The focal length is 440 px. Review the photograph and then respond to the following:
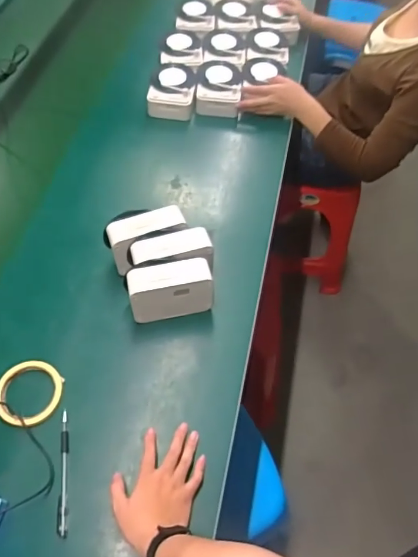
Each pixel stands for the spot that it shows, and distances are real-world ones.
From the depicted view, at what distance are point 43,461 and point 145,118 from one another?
2.331 ft

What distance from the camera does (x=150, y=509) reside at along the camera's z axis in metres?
0.551

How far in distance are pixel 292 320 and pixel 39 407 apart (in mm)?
1008

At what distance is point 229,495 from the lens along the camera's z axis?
0.841 m

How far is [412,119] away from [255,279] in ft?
1.523

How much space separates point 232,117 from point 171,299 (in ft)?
1.647

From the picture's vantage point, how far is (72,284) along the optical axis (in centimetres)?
75.3

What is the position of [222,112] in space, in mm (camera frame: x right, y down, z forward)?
(30, -365, 977)

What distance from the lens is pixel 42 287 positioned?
0.745 metres

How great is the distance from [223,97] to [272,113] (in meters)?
0.117

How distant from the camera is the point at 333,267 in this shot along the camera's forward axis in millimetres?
1432

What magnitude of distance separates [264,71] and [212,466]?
822mm

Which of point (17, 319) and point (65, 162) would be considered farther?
point (65, 162)

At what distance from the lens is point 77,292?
0.745 meters

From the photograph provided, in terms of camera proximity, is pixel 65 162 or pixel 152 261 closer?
pixel 152 261

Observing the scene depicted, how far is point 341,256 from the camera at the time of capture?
141.9 centimetres

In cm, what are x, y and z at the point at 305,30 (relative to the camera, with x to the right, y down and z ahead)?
(24.2, -62.3, 111.7)

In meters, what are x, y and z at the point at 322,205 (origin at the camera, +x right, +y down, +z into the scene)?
(0.328, -0.211, 1.277)

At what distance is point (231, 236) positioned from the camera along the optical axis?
817mm

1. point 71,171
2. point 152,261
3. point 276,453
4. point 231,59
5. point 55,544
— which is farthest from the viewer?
point 276,453

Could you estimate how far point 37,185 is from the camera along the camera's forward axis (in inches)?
35.35

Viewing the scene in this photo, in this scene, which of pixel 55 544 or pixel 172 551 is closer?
pixel 172 551

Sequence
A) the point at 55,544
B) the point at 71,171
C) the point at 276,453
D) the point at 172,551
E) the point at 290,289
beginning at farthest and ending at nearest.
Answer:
1. the point at 290,289
2. the point at 276,453
3. the point at 71,171
4. the point at 55,544
5. the point at 172,551
